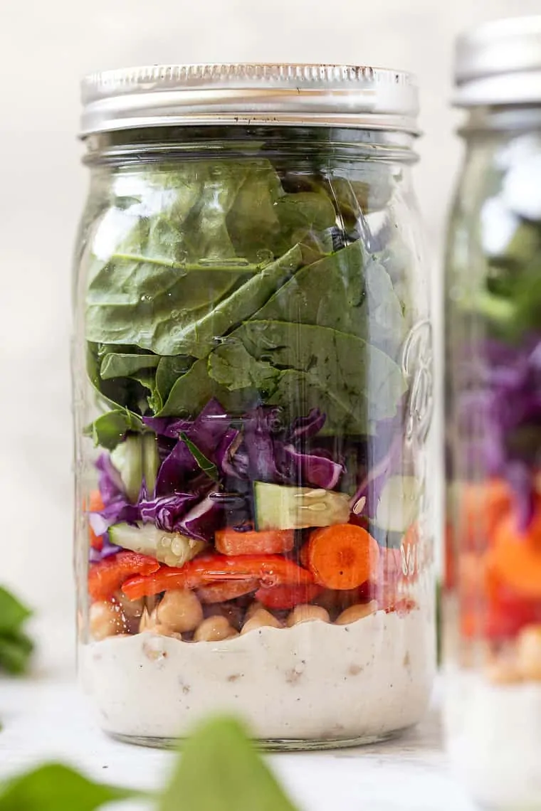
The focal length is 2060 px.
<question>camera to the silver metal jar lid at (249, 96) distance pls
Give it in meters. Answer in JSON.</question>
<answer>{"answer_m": 0.536}</answer>
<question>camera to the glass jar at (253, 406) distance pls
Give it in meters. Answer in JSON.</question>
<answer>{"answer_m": 0.542}</answer>
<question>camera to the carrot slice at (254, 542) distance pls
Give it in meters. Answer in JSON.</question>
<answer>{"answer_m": 0.543}</answer>
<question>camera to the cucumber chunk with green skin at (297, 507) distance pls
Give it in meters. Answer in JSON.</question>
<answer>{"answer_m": 0.541}</answer>
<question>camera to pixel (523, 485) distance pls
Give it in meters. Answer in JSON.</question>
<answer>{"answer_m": 0.473}</answer>
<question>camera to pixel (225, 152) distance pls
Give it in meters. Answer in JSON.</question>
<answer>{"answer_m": 0.547}</answer>
